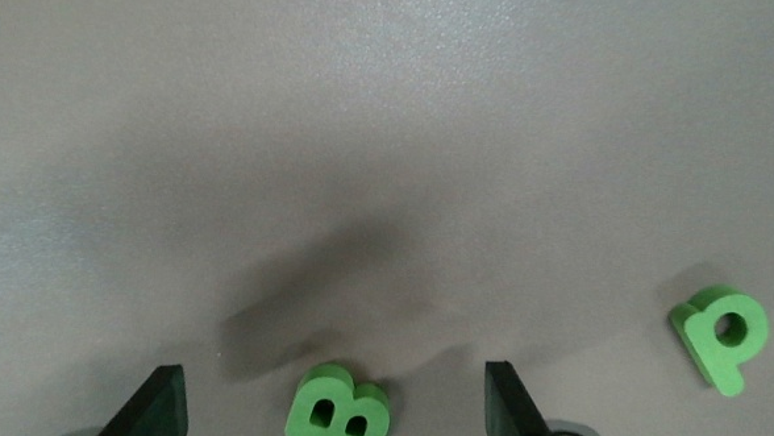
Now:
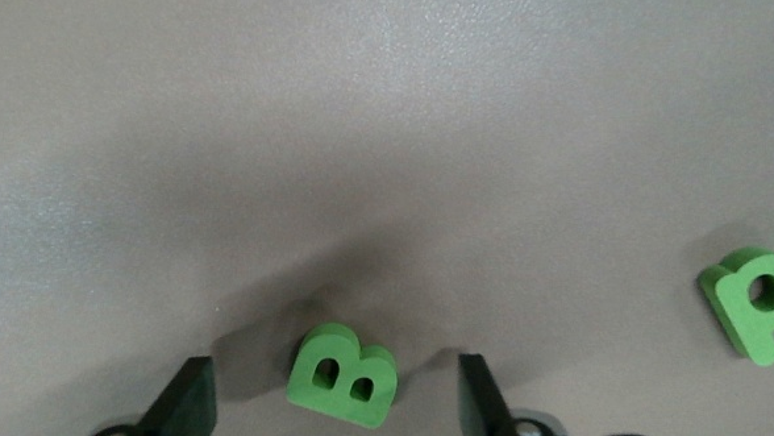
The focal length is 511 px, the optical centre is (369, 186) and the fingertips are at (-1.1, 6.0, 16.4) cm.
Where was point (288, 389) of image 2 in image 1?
[287, 424]
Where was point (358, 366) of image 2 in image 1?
[352, 406]
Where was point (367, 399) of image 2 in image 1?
out of view
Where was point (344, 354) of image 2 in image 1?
[339, 395]
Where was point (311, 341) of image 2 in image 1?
[308, 383]
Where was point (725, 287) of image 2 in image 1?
[694, 325]
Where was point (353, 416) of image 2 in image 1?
out of view
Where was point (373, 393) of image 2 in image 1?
[367, 430]
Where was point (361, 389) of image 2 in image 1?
[355, 427]
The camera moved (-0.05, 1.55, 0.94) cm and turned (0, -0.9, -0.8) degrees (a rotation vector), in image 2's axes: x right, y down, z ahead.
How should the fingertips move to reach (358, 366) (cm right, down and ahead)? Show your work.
Same point in image 1: (352, 406)
Lens distortion: small
Corrected for the turn = (352, 406) rotated by (0, 0.9, 0.8) degrees = (357, 406)
Disparity in y = 406 − 366 = 40 px
Pixels from centre = 406 − 186 = 220 px
Depth = (focal length × move down − pixels from centre × move ahead) / disparity = (511 × 1.55 − 220 × 0.94) / 40 = (792.05 − 206.8) / 40 = 585.25 / 40 = 14.6 cm
Right of the camera = (x − centre x) × depth / focal length = (358 − 369) × 14.6 / 511 = -0.3 cm
Down from the camera = (y − centre y) × depth / focal length = (366 − 186) × 14.6 / 511 = 5.1 cm
Offset = (right, down, depth) − fingertips = (-0.3, 5.1, 14.6) − (-1.1, 6.0, 16.4) = (0.8, -0.9, -1.8) cm
If I closed now, would that point be between the fingertips? yes
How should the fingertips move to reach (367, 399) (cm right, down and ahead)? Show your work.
Same point in image 1: out of view, so can't triangulate
Estimated depth ≈ 15.2 cm
Right of the camera = (x − centre x) × depth / focal length = (367 − 369) × 15.2 / 511 = -0.1 cm
Down from the camera = (y − centre y) × depth / focal length = (399 − 186) × 15.2 / 511 = 6.3 cm
Offset = (right, down, depth) − fingertips = (-0.1, 6.3, 15.2) − (-1.1, 6.0, 16.4) = (1.0, 0.3, -1.2) cm
If I closed now, would that point be between the fingertips? yes
